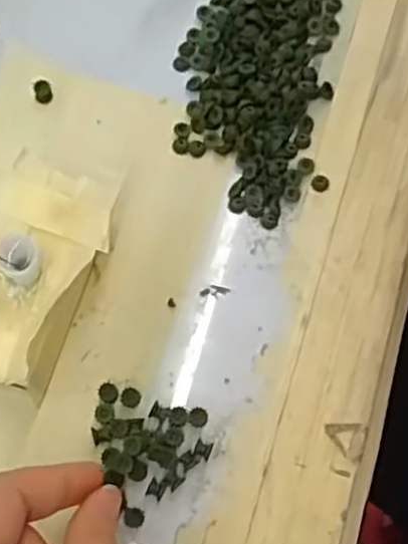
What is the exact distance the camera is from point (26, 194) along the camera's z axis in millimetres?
246

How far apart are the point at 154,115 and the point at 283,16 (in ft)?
0.24

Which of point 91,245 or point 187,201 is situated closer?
point 91,245

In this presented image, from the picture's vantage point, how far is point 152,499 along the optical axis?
9.61 inches

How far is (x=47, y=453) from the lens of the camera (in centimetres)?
24.4

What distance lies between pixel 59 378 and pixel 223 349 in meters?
0.07

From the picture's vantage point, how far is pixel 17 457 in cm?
24.3

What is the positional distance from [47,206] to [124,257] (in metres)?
0.04

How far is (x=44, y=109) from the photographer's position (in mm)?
297

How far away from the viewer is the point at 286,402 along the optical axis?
26.1cm

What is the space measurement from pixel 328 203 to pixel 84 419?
0.13 meters

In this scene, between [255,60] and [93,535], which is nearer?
[93,535]

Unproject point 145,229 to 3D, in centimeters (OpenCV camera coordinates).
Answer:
(-2.4, -1.7, 28.3)

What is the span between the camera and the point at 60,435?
0.25m

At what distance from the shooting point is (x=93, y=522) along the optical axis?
0.21 meters

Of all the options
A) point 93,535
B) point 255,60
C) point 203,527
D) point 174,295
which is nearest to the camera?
point 93,535

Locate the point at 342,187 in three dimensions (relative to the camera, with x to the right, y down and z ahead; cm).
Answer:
(5.7, -3.4, 29.3)

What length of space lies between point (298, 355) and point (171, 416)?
0.06 metres

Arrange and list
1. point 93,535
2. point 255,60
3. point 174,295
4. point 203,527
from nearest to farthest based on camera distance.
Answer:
point 93,535
point 203,527
point 174,295
point 255,60

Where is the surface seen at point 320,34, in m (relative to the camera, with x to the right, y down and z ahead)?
(0.050, -0.101, 0.318)

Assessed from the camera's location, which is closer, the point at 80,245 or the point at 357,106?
the point at 80,245

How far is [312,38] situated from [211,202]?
8.9cm

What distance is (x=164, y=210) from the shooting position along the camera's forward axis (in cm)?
28.6
